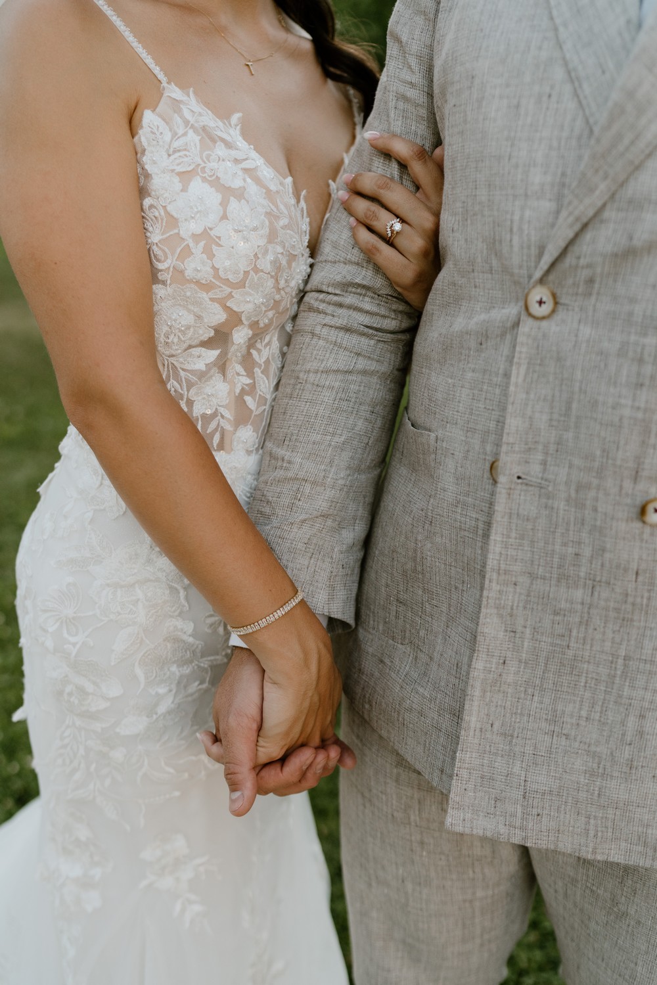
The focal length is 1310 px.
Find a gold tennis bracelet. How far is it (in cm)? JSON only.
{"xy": [268, 619], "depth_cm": 101.7}
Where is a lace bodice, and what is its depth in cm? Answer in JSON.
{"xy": [221, 272], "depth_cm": 104.9}
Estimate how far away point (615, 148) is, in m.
0.841
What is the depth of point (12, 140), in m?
0.951
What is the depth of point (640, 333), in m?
0.864
